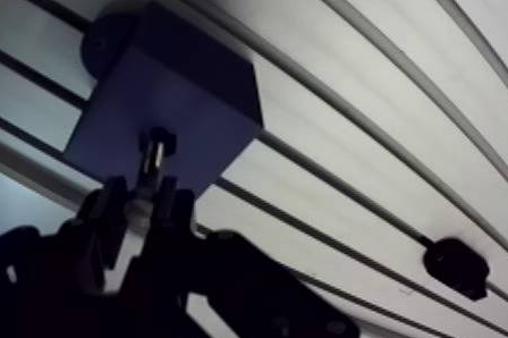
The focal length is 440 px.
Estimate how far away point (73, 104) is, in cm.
28.0
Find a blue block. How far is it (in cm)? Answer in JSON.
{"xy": [179, 86], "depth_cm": 19.4}
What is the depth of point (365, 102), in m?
0.28
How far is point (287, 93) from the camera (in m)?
0.28
